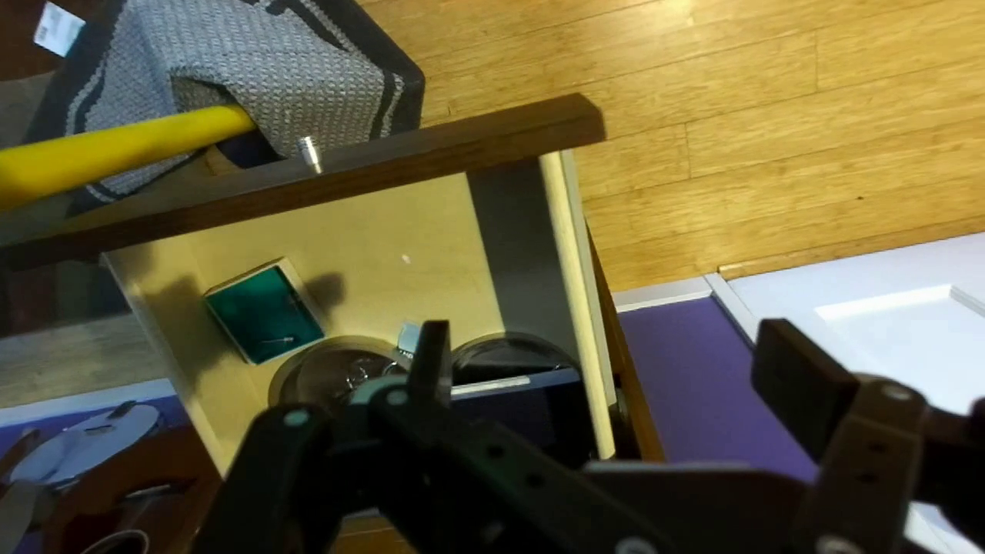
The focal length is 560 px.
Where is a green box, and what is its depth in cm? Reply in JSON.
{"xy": [266, 313], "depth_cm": 45.3}
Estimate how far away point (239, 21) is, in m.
1.184
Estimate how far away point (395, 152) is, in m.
0.307
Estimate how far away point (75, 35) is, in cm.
131.5
